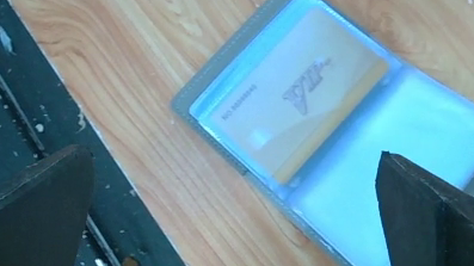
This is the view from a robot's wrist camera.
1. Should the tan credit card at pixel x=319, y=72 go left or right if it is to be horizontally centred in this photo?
Left.
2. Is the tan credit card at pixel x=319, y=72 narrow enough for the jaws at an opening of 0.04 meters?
No.
